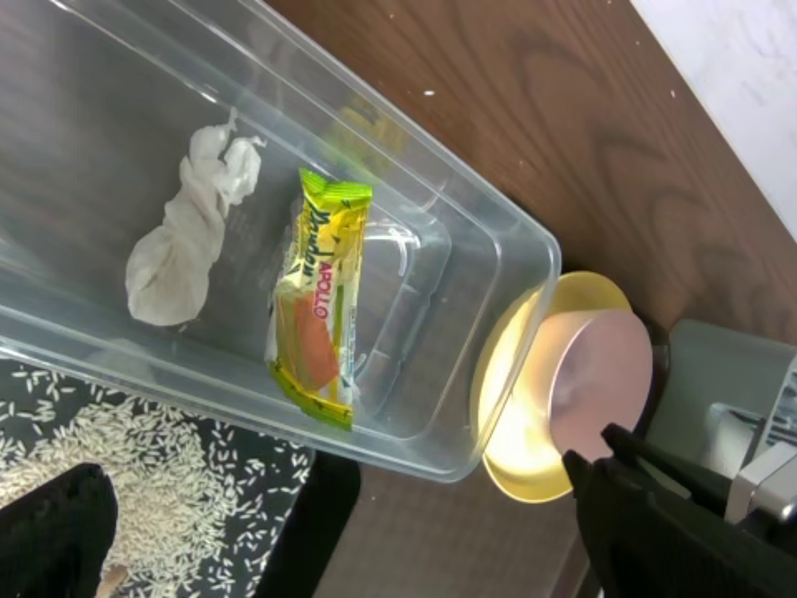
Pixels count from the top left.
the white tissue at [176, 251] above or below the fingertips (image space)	above
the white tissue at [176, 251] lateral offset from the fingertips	left: 7 centimeters
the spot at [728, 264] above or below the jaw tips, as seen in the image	above
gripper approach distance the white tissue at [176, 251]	16 centimeters
